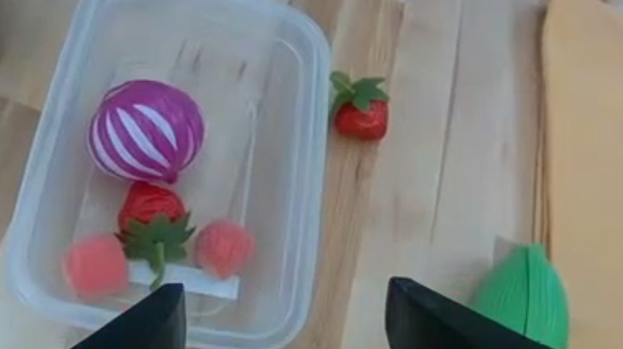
- If the photo were rotated 180 degrees, would the striped purple ball be to the left or right of the strawberry at pixel (358, 104)?
A. right
B. left
- A
- Which way in the image should the striped purple ball be dragged so it ends up nearer the strawberry at pixel (358, 104), right or left?
A. right
B. left
- A
